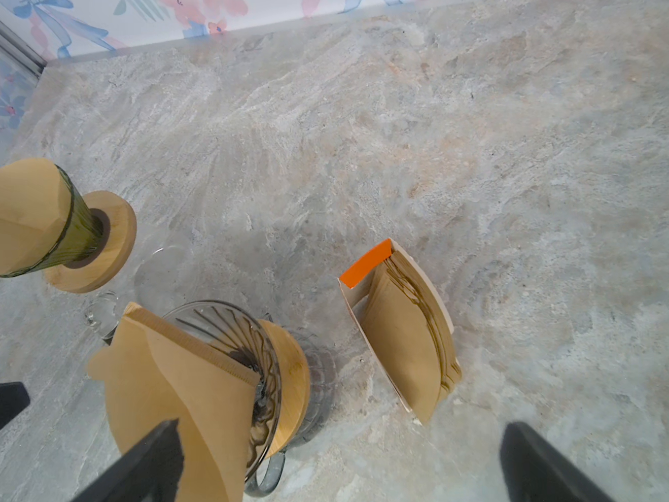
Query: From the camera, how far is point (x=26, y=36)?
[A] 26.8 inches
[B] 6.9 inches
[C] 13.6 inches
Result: A
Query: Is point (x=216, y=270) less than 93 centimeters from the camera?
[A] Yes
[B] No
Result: A
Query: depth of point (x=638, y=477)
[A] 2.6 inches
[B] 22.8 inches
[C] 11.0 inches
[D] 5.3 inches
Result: C
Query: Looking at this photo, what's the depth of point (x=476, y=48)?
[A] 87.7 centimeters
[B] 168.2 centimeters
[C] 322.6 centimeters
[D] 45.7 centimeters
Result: D
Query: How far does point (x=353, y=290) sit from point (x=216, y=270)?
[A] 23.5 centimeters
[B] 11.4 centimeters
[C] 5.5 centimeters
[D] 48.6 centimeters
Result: A
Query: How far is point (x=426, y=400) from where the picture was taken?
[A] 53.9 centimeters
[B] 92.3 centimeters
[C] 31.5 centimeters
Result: C
